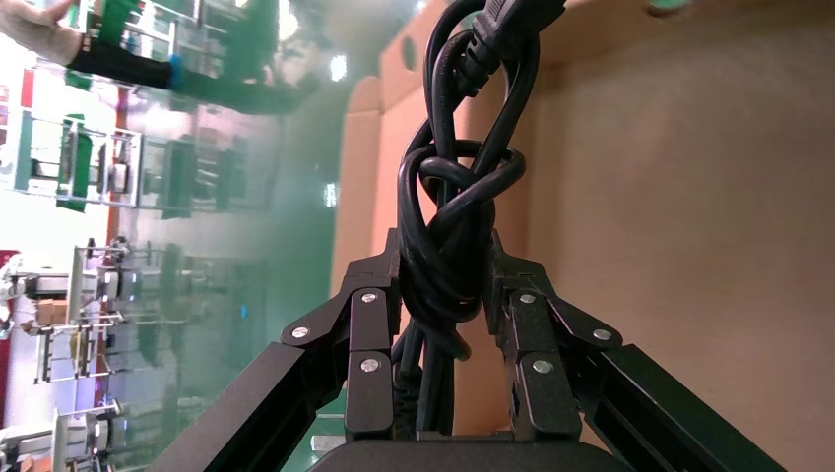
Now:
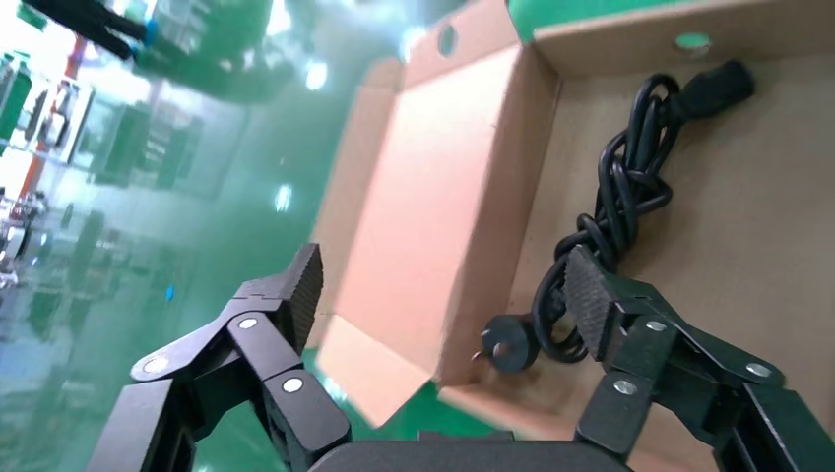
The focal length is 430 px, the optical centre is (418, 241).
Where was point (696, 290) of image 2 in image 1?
[722, 282]
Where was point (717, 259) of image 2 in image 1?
[742, 240]
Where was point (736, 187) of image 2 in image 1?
[753, 145]
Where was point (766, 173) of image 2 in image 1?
[791, 121]
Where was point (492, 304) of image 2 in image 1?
hidden
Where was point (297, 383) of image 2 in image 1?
on the gripper
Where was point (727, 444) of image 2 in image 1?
on the gripper
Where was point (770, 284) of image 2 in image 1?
[816, 266]
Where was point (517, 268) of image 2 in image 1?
hidden
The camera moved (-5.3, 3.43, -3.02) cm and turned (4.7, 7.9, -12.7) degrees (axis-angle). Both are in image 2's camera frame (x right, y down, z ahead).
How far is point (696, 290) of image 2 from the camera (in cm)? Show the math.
In image 1: (722, 282)
Lens distortion: small
Corrected for the turn = (722, 282) rotated by (-4.7, -7.9, 12.7) degrees = (626, 369)
Disparity in y = 369 - 290 = 79 px
Pixels from centre = 369 - 241 = 128 px
Depth = (focal length × move down - pixels from centre × move ahead) / disparity = (430 × 3.43 - 128 × (-3.02)) / 79 = (1474.9 - (-386.56)) / 79 = 1861.46 / 79 = 23.6 cm
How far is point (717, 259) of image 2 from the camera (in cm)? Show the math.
In image 1: (742, 240)
Lens distortion: small
Corrected for the turn = (742, 240) rotated by (-4.7, -7.9, 12.7) degrees = (650, 333)
Disparity in y = 333 - 259 = 74 px
Pixels from centre = 333 - 241 = 92 px
Depth = (focal length × move down - pixels from centre × move ahead) / disparity = (430 × 3.43 - 92 × (-3.02)) / 74 = (1474.9 - (-277.84)) / 74 = 1752.74 / 74 = 23.7 cm
